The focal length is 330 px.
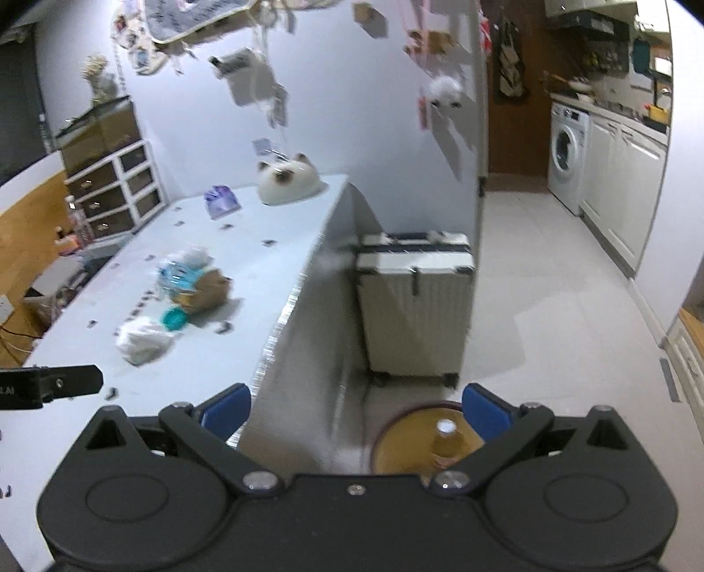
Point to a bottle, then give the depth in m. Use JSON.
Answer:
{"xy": [444, 440], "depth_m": 0.589}

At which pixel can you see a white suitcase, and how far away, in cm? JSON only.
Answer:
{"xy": [416, 308], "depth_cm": 97.2}

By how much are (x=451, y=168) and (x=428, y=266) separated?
1.037ft

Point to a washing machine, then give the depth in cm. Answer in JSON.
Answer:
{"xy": [565, 153], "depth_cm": 204.3}

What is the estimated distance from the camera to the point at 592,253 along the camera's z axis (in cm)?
170.7

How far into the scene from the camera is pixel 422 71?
0.716 meters

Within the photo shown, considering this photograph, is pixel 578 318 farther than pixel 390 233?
Yes

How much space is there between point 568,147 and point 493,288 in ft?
4.851

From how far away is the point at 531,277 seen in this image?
160.6 centimetres

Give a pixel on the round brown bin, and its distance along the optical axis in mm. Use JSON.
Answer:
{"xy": [409, 444], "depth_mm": 625}

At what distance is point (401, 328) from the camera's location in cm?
103.7

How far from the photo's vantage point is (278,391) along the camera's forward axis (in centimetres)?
44.0

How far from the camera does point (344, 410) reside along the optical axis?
84.0cm

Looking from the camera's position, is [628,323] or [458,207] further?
[628,323]

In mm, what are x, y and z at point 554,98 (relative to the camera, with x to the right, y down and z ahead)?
(1652, -1747, 1984)

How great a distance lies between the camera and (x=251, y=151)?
942 millimetres

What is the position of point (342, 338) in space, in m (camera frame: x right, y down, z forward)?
(-0.042, 0.084, 0.834)

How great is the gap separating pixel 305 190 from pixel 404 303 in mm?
432

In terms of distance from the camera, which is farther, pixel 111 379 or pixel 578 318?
pixel 578 318

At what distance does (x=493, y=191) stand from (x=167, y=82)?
8.296 ft

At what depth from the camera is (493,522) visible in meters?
0.042
